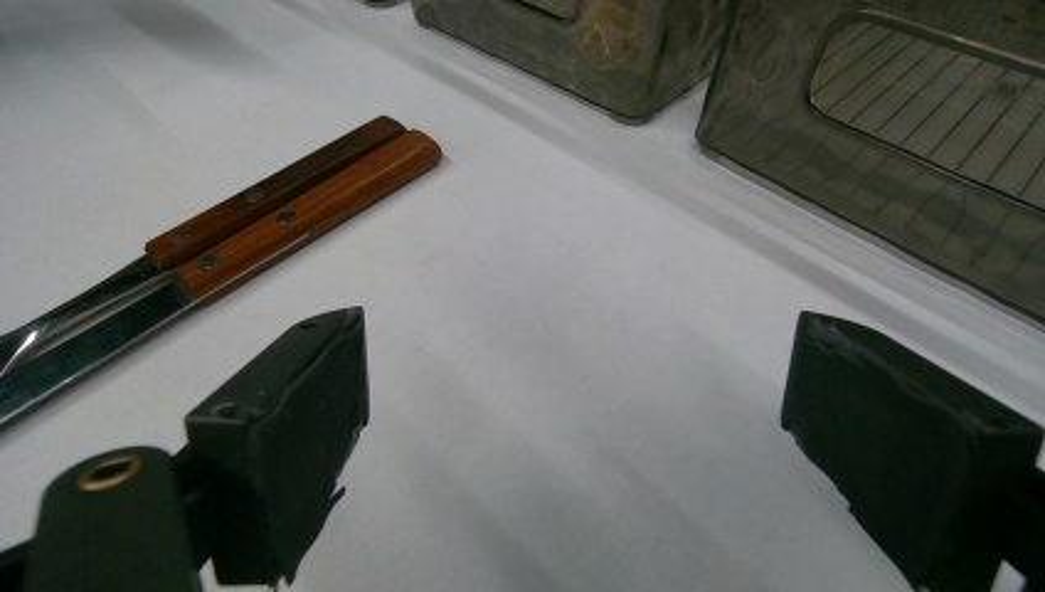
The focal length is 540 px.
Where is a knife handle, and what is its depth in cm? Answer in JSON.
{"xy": [183, 242], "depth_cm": 16.9}
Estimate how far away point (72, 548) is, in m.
0.05
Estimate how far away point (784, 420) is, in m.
0.10
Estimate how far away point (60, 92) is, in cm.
24.8
